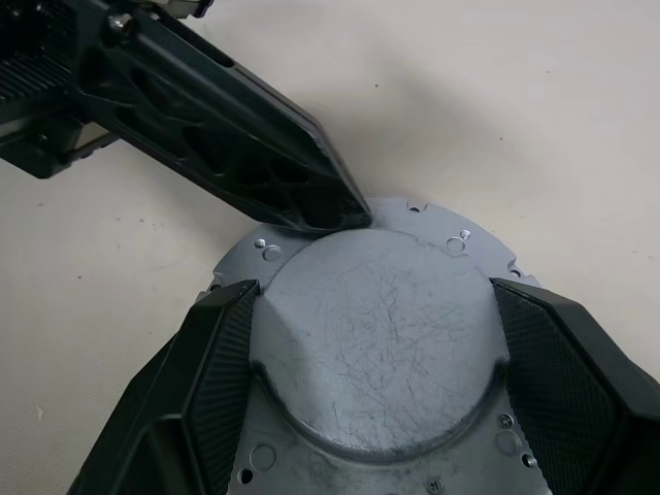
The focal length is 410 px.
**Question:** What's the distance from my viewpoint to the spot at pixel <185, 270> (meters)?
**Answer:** 0.143m.

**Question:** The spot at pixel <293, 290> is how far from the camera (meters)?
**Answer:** 0.097m.

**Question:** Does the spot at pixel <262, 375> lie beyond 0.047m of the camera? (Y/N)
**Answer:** Y.

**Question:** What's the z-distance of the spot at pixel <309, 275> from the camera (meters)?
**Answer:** 0.099m.

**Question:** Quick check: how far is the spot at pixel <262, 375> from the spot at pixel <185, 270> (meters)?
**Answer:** 0.070m.

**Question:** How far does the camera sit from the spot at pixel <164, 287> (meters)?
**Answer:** 0.140m.

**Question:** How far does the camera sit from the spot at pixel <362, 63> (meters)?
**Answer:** 0.203m.

